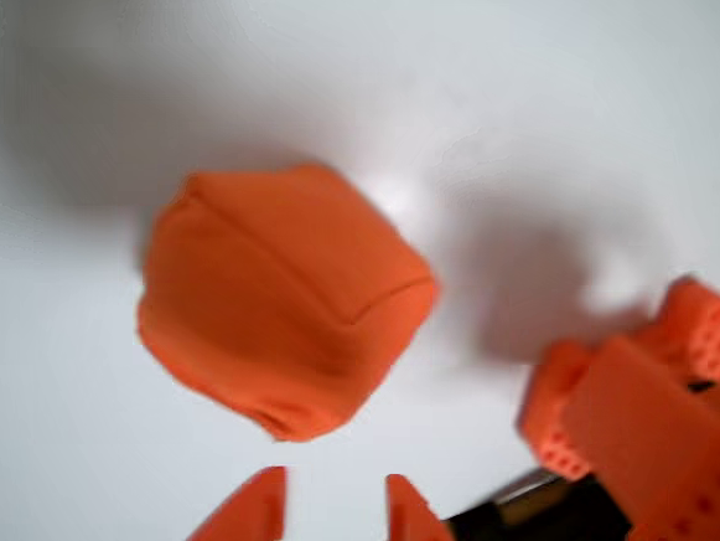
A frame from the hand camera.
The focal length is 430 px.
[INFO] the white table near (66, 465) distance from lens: 182 millimeters
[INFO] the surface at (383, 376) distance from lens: 119 millimeters
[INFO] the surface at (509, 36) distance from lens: 130 millimeters
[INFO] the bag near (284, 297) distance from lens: 95 millimeters
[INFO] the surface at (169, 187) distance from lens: 138 millimeters
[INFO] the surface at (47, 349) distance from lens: 158 millimeters
